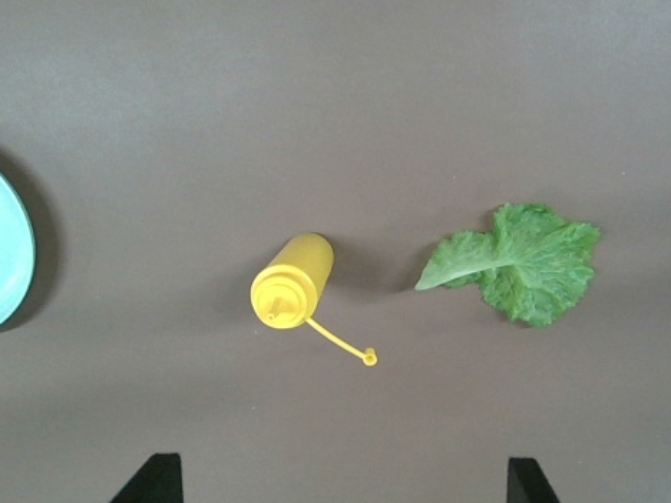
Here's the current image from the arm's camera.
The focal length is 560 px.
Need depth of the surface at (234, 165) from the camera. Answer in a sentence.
The surface at (234, 165) lies at roughly 51.9 cm from the camera.
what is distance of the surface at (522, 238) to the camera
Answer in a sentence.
Looking through the camera, the surface at (522, 238) is about 49.8 cm away.
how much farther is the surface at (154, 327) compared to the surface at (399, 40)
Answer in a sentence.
Measured from the camera, the surface at (154, 327) sits behind the surface at (399, 40) by 7.9 cm.
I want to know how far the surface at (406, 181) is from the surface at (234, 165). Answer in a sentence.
The surface at (234, 165) lies at a distance from the surface at (406, 181) of about 15.8 cm.
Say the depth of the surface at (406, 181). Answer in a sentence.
The z-distance from the camera to the surface at (406, 181) is 51.0 cm.
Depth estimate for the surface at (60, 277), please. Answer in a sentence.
The surface at (60, 277) appears at a camera distance of 55.8 cm.
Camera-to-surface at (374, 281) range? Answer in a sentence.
From where the picture was taken, the surface at (374, 281) is about 53.4 cm away.
